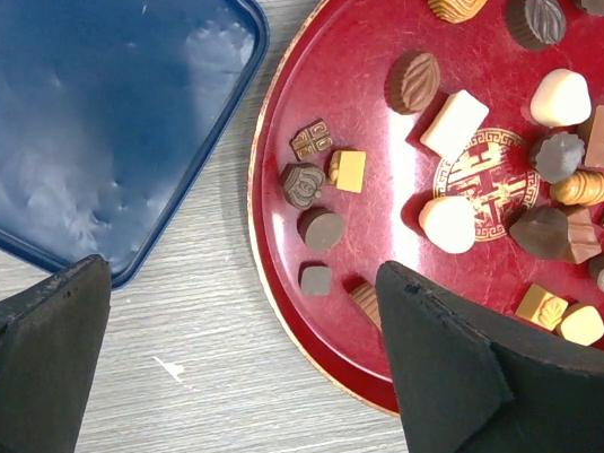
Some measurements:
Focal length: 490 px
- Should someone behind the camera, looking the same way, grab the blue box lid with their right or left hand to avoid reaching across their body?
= left
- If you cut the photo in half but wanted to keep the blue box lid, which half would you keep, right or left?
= left
